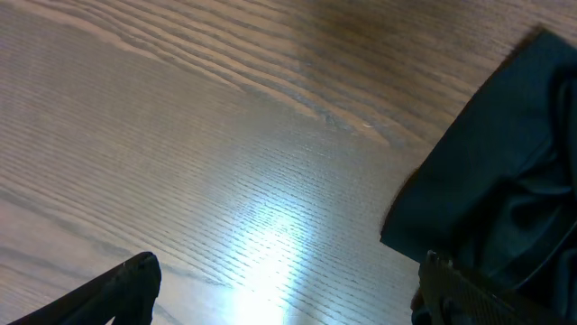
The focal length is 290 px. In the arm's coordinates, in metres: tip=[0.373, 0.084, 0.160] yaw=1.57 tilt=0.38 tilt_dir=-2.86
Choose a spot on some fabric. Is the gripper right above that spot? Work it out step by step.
Fabric: at (483, 208)
Going straight down, the gripper lands at: (310, 182)
Gap right in the picture: about 0.148 m
Gap up in the picture: about -0.017 m
Picture right, in the arm's axes = (cos(yaw), sin(yaw)) = (cos(1.57), sin(1.57)) = (0.001, 1.000)
Picture up, in the arm's axes = (-sin(yaw), cos(yaw)) = (-1.000, 0.001)
Move = gap right * picture right + gap up * picture up = 0.148 * (0.001, 1.000) + (-0.017) * (-1.000, 0.001) = (0.017, 0.148) m
New position = tip + move = (0.373, 0.084) + (0.017, 0.148) = (0.390, 0.232) m
Distance to move = sqrt(0.017^2 + 0.148^2) = 0.149 m
Lined up (within 0.02 m)? 0.149 >= 0.02, so no
